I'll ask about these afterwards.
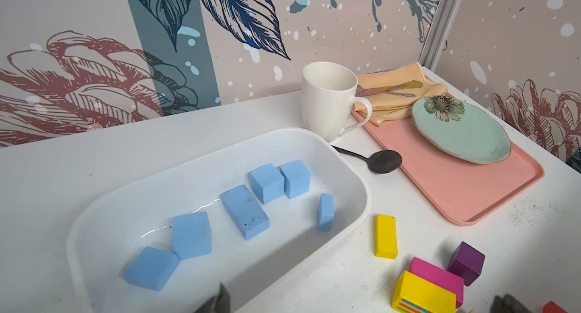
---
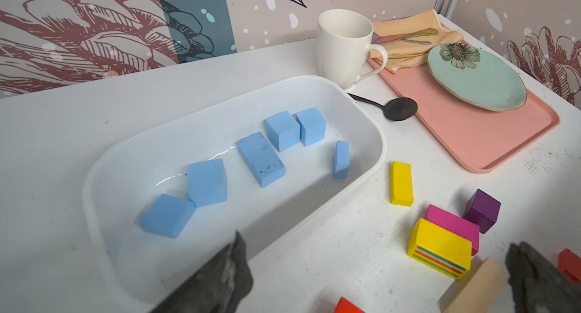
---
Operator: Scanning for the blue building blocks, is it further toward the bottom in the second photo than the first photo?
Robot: no
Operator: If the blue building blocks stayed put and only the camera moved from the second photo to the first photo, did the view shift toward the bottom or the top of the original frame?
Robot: the top
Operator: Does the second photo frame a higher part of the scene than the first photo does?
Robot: no
